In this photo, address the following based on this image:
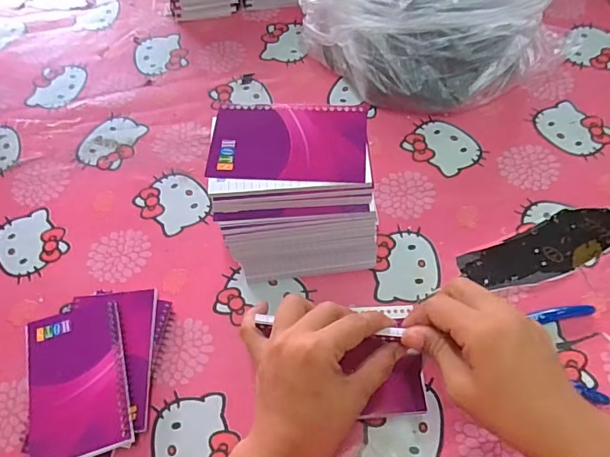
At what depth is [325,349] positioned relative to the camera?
11.61 inches

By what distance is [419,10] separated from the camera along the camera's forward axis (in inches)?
20.42

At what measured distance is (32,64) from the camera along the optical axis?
666 millimetres

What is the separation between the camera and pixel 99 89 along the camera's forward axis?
640 millimetres

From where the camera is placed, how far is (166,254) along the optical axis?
1.675ft

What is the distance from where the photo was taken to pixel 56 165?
57.5 centimetres

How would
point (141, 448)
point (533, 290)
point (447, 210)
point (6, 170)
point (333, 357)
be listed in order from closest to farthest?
point (333, 357) < point (141, 448) < point (533, 290) < point (447, 210) < point (6, 170)

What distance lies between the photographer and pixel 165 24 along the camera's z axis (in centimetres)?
69.8

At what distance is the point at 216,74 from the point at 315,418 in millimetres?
503

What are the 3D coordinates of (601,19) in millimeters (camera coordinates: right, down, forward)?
(410, -289, 653)

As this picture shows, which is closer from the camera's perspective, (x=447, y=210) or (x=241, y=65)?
(x=447, y=210)

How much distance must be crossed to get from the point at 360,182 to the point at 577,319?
9.95 inches

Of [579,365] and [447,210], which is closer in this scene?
[579,365]

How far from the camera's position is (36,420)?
1.321 ft

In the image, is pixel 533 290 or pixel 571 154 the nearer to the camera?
pixel 533 290

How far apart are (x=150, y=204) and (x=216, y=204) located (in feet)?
0.603

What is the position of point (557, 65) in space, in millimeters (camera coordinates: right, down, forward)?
(323, -209, 606)

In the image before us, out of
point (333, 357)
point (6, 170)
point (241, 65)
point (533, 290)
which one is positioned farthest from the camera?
point (241, 65)

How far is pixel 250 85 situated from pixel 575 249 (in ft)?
1.420

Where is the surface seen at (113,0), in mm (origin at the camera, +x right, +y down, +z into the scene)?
(-295, -352, 730)

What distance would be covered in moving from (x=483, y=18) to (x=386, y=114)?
148 millimetres

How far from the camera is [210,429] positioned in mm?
419

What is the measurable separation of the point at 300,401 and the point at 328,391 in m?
0.018
